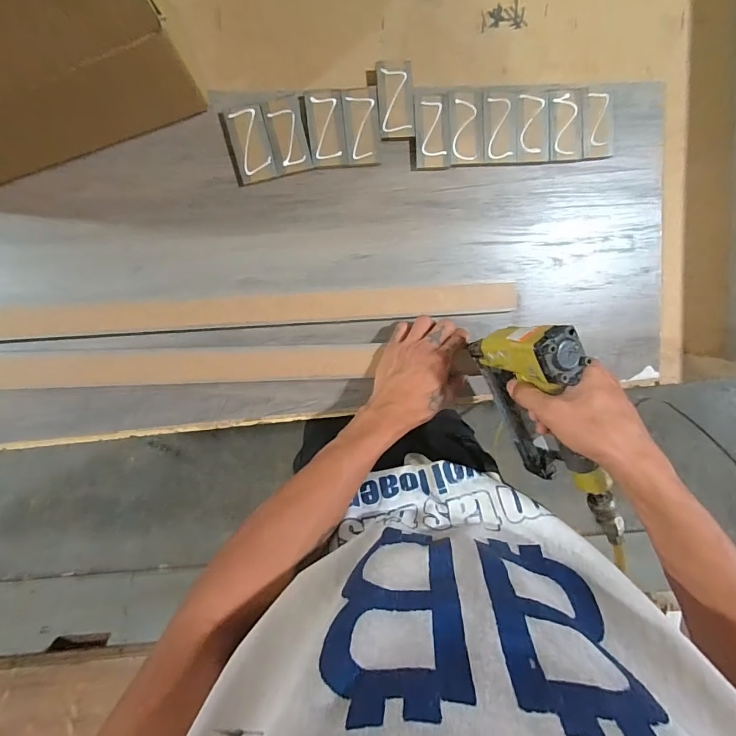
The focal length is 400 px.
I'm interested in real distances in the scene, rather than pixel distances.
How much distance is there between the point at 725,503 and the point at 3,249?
8.024 feet

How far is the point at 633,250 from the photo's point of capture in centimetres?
50.8

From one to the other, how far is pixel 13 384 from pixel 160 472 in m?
0.984

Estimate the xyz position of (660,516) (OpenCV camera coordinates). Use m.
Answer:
(0.223, 0.113, 0.305)

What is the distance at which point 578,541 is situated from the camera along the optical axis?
0.327 meters

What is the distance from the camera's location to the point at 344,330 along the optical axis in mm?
471

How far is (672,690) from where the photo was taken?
0.232m

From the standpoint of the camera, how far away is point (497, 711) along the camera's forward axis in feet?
0.630

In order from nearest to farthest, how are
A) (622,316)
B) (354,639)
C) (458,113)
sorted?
(354,639) < (458,113) < (622,316)

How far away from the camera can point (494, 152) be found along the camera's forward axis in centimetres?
46.3

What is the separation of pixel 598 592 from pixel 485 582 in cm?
8.8

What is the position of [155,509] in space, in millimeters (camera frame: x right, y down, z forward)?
(-714, 472, 1360)

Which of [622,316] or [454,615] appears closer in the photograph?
[454,615]

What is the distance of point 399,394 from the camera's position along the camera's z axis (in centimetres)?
41.4

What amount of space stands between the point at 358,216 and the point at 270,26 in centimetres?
25.5

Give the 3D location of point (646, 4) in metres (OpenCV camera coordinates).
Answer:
(0.342, -0.448, 0.474)

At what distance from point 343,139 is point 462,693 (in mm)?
490

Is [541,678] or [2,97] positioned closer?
[541,678]

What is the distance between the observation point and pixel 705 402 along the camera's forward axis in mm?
1633

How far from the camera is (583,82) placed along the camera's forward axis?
0.474 meters

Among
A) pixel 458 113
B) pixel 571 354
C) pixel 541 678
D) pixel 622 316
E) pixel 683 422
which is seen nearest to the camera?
pixel 541 678

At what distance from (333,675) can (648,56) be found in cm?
71.1

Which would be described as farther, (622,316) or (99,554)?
(99,554)
